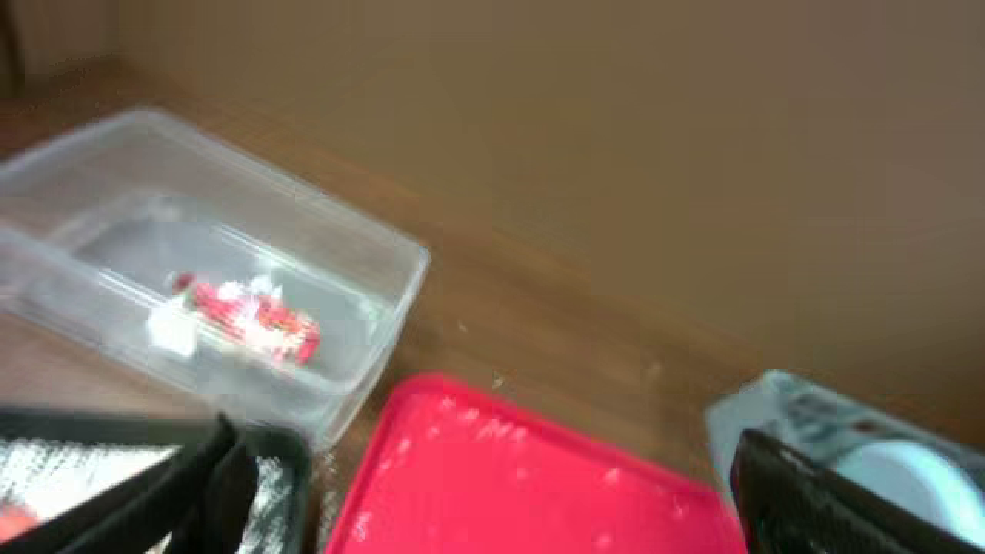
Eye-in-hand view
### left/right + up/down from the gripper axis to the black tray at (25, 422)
31.8 centimetres left, then 16.4 centimetres down

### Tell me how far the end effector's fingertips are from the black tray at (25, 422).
40.5 centimetres

